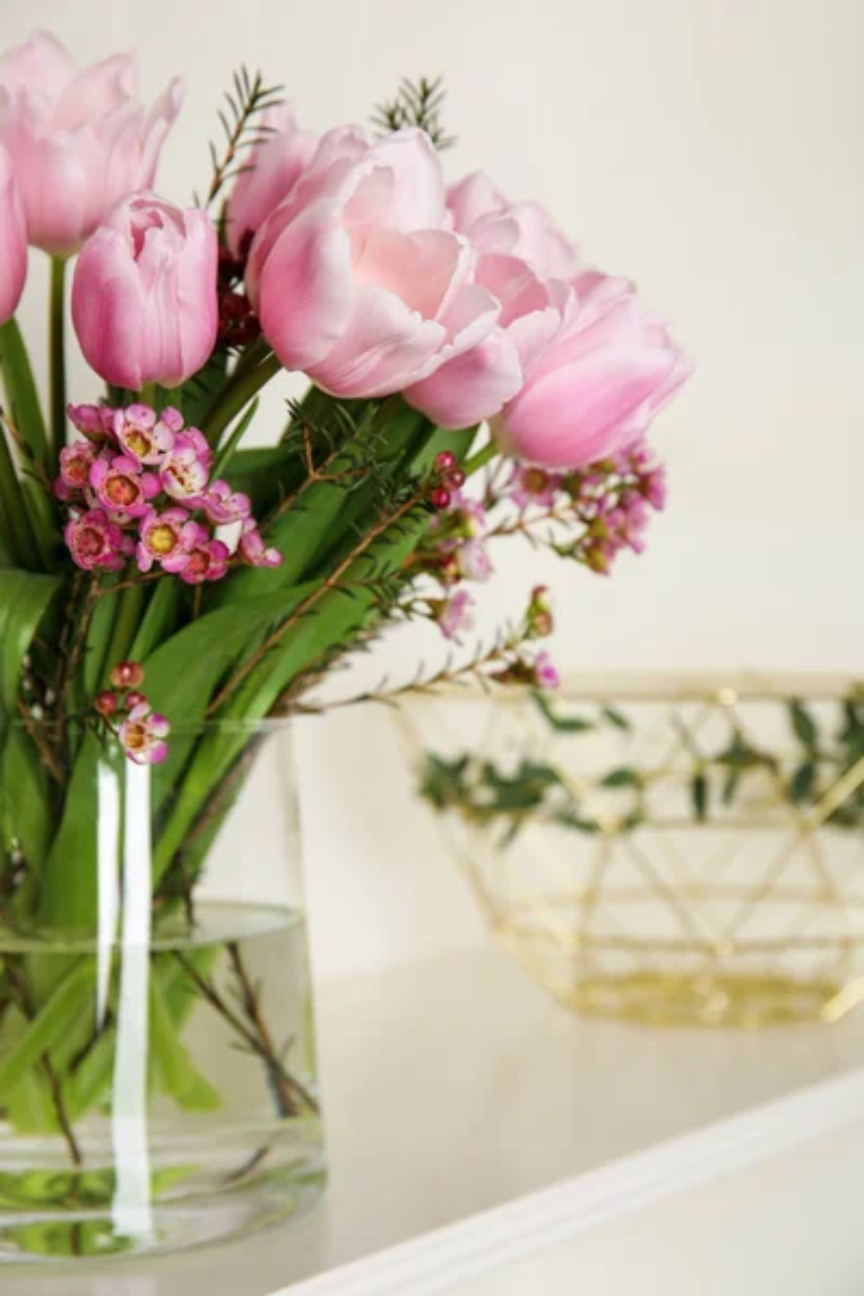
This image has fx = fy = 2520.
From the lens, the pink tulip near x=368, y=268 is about 628 millimetres away.
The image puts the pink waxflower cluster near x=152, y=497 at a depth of 605 millimetres.
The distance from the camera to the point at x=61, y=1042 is 651 millimetres.
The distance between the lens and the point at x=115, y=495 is 601 millimetres.
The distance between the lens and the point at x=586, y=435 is 666 millimetres.
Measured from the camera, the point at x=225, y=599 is 666 millimetres away.
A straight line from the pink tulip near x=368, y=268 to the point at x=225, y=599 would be 98 millimetres long.
